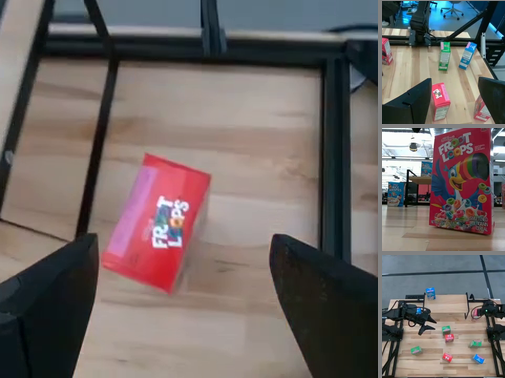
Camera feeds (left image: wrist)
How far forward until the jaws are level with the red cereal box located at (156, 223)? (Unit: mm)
72

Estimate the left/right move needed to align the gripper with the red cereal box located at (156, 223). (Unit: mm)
left 9

